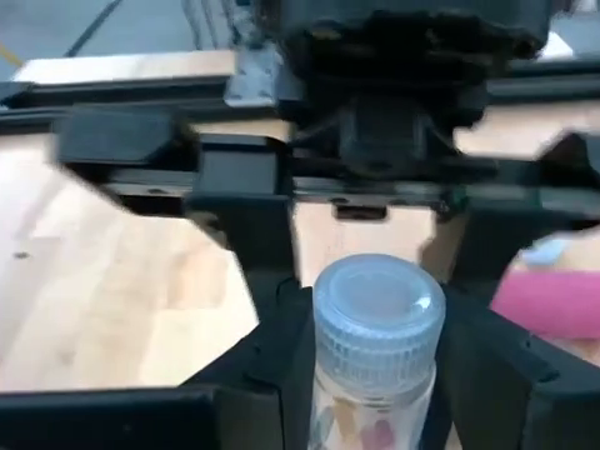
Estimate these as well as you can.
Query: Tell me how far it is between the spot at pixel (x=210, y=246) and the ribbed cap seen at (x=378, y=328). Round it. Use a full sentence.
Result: The ribbed cap seen at (x=378, y=328) lies at a distance from the spot at pixel (x=210, y=246) of about 26 cm.
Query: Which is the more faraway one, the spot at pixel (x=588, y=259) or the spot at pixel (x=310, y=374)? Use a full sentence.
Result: Between the spot at pixel (x=310, y=374) and the spot at pixel (x=588, y=259), the one that lies farther from the camera is the spot at pixel (x=588, y=259).
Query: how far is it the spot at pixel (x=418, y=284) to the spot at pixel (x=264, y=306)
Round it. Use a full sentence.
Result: The estimated distance from the spot at pixel (x=264, y=306) to the spot at pixel (x=418, y=284) is 5 cm.
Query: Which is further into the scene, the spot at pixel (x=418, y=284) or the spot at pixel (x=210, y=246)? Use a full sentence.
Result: Given the spot at pixel (x=418, y=284) and the spot at pixel (x=210, y=246), the farther one from the lens is the spot at pixel (x=210, y=246).
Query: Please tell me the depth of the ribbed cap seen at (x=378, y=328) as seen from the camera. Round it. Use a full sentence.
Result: Relative to the camera, the ribbed cap seen at (x=378, y=328) sits at a depth of 9 cm.
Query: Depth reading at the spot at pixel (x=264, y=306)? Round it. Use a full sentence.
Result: Looking through the camera, the spot at pixel (x=264, y=306) is about 13 cm away.
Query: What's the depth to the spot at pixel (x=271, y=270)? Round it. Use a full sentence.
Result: In this image, the depth of the spot at pixel (x=271, y=270) is roughly 12 cm.
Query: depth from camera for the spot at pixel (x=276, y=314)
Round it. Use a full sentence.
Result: In this image, the depth of the spot at pixel (x=276, y=314) is roughly 9 cm.
